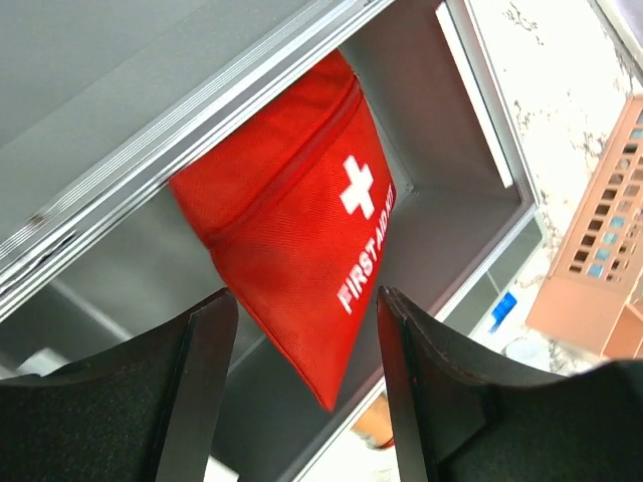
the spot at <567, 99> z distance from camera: 43.3 centimetres
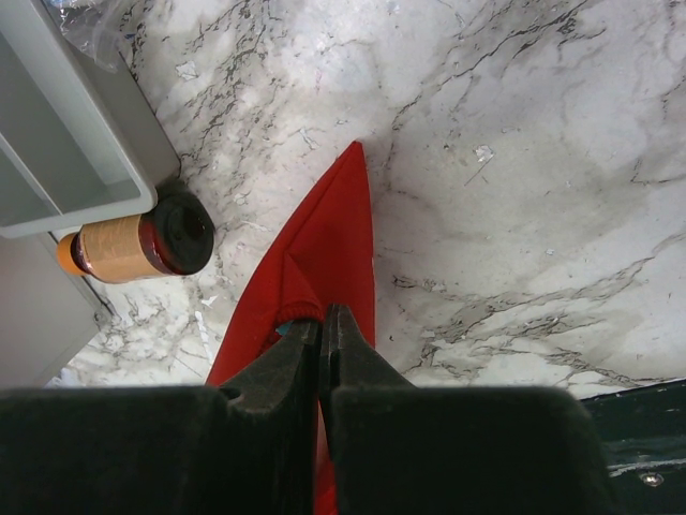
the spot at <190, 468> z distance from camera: 3.0 centimetres
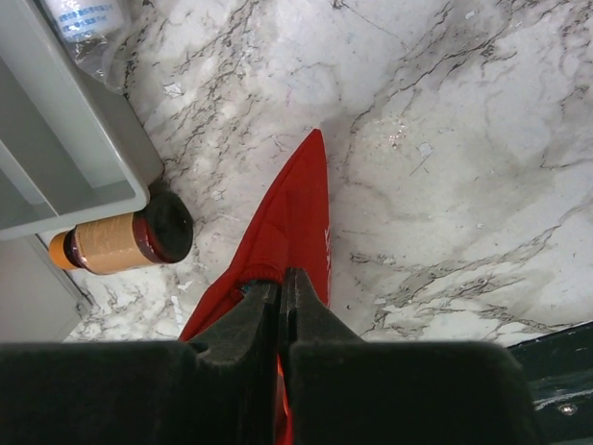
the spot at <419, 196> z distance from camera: 21.5 centimetres
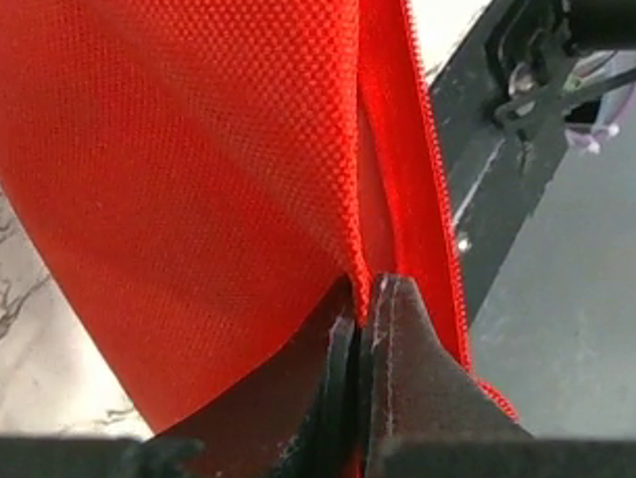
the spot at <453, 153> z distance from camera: 40.7 centimetres
